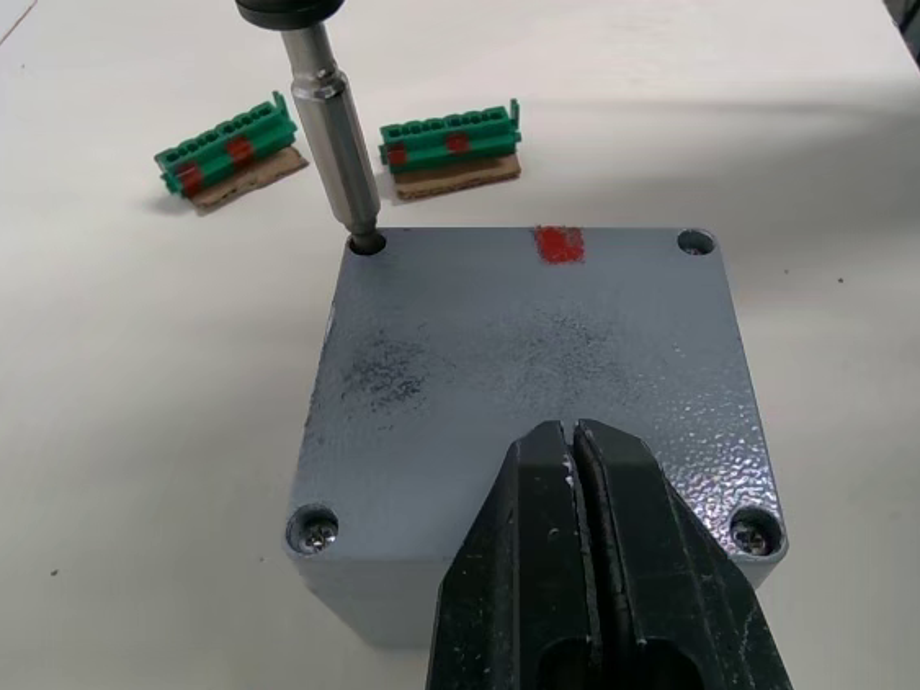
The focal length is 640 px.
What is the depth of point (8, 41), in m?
0.261
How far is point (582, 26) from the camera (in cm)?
26.0
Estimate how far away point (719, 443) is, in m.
0.102
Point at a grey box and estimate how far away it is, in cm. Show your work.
Position in the image: (463, 342)
Opposite edges: (299, 457), (747, 375)
Size in pixels = √((747 - 299)² + (457 - 375)²) = 455 px
Actual size ≈ 7.6 cm
Distance from the camera = focal length × actual size / size in pixels = 640 × 7.6 / 455 = 10.7 cm
